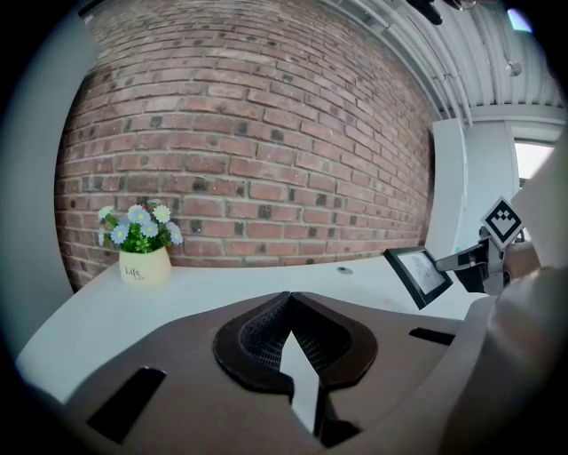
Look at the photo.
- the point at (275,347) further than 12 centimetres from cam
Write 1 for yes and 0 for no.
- 0
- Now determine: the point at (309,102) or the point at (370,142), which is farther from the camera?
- the point at (370,142)
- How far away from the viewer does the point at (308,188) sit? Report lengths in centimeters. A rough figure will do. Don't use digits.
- forty-three centimetres
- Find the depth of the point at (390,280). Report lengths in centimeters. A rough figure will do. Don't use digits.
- thirty-eight centimetres
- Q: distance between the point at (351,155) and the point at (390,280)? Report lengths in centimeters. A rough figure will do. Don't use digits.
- forty-eight centimetres
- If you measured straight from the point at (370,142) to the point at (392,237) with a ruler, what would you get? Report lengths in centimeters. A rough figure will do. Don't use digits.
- fifty-five centimetres
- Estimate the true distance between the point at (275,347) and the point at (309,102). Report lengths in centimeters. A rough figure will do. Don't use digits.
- fifty-nine centimetres
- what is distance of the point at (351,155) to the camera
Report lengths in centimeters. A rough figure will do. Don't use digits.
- forty-six centimetres
